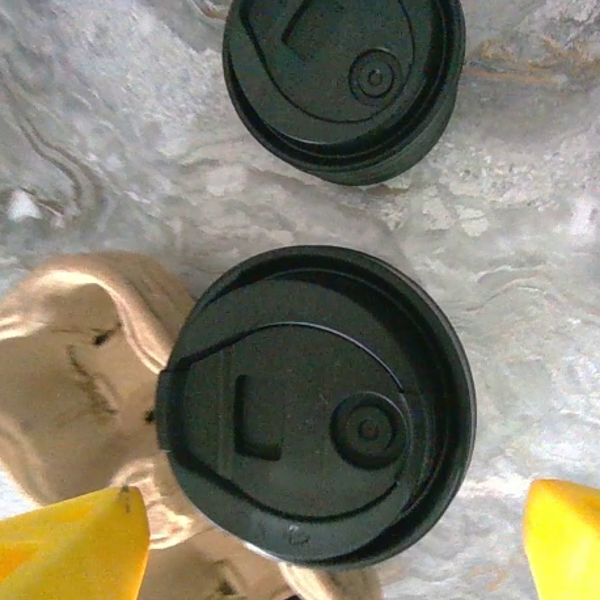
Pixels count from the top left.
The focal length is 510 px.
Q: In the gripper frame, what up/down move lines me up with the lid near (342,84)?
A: up by 6.9cm
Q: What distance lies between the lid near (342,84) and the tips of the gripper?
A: approximately 14.2cm
